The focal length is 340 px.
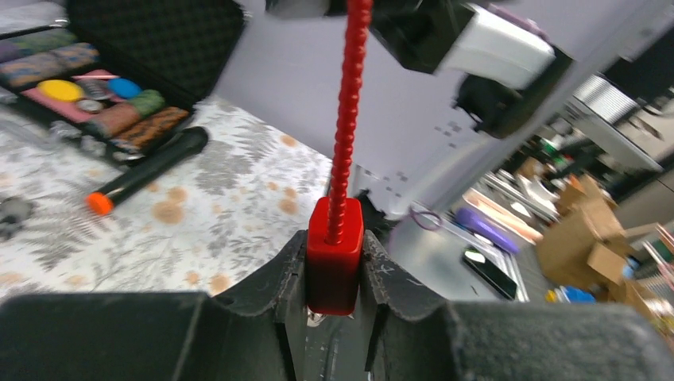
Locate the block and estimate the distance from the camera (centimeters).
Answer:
(346,119), 9.2 centimeters

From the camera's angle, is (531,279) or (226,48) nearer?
(226,48)

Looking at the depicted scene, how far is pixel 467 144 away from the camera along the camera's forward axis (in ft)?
1.545

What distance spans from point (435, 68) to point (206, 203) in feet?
1.452

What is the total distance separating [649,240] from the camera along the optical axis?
3.224 m

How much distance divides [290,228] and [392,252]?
23.8 centimetres

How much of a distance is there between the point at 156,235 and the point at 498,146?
2.428ft

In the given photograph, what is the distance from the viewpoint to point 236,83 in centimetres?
81.3

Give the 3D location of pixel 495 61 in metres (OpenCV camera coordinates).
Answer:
(0.162, -0.137, 0.350)

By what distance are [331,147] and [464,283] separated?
1.519 ft

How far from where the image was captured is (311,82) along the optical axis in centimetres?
79.1

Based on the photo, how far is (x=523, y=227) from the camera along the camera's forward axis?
102.2cm

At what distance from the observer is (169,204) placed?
541 millimetres

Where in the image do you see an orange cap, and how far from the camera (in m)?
(99,204), 0.457 m

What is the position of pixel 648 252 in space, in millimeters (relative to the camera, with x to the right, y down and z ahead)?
(2868, 542, 3124)

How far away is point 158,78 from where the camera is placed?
0.671 m

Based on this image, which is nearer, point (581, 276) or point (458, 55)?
point (458, 55)

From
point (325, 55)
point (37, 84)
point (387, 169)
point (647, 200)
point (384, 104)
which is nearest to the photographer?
point (37, 84)

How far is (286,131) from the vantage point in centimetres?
86.8
